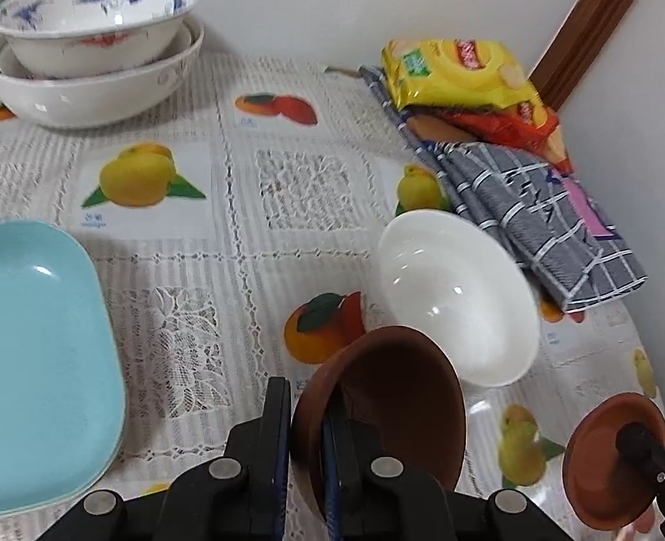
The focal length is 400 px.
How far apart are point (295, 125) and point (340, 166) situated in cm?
6.8

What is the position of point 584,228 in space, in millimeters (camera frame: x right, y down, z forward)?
(297, -52, 407)

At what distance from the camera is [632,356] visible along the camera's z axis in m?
0.363

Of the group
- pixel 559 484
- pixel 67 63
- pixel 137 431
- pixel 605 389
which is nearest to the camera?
pixel 137 431

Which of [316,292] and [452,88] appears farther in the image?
[452,88]

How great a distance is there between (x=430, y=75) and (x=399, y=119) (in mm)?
63

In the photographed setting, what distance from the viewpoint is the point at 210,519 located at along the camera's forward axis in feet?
0.190

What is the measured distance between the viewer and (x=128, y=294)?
0.214m

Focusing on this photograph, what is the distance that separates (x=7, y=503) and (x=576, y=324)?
0.467 meters

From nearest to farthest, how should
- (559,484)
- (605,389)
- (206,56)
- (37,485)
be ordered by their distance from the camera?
(37,485) → (559,484) → (605,389) → (206,56)

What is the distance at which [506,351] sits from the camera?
0.239 meters

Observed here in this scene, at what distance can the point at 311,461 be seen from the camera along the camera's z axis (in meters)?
0.093

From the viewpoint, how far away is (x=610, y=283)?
1.268 ft

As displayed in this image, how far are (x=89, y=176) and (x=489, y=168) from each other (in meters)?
0.349

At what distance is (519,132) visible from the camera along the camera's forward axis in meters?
0.451

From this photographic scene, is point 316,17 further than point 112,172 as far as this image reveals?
Yes

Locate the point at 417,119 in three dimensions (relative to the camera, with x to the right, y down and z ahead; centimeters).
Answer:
(9.9, -17.3, 43.5)

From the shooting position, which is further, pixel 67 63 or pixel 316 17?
pixel 316 17

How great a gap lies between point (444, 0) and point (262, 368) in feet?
1.709

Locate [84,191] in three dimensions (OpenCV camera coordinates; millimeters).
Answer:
(-167, -56, 234)

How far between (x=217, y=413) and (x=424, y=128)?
0.370 meters

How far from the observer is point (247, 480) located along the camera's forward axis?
71 mm

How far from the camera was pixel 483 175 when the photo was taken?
1.122 feet
